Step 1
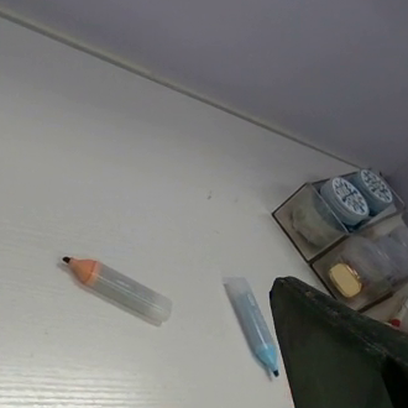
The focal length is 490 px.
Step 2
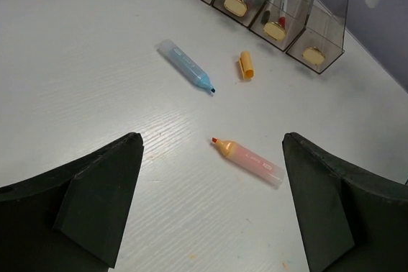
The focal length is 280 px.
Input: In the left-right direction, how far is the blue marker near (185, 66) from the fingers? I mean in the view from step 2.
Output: 4.4 centimetres to the left.
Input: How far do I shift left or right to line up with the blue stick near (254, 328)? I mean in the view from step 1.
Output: Should be 11.0 centimetres to the right.
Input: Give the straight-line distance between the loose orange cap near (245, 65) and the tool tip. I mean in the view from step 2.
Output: 29.4 centimetres from the fingertips.
